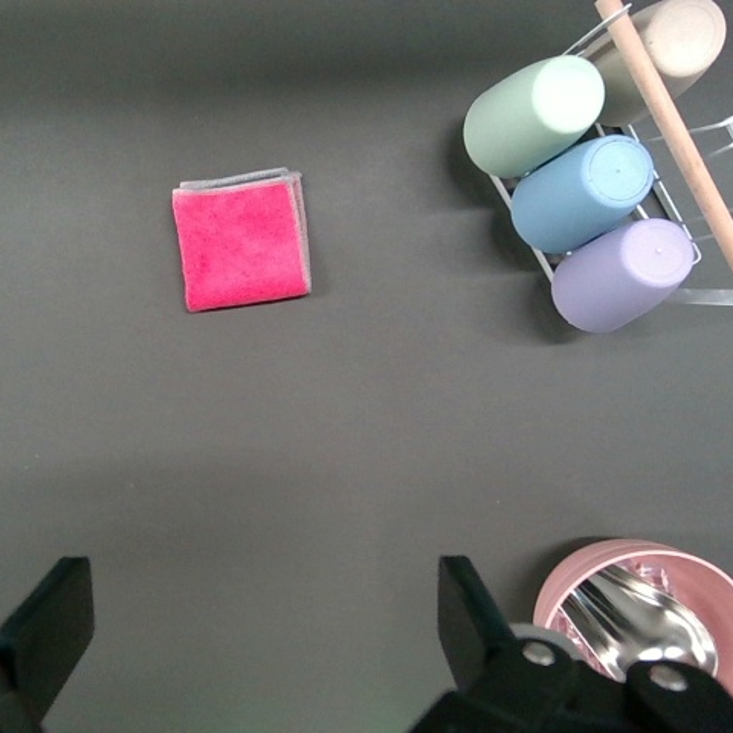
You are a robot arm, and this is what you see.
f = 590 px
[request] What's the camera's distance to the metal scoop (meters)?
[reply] 0.576
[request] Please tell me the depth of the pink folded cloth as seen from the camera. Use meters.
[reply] 0.564
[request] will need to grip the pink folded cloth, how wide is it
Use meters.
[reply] 0.124
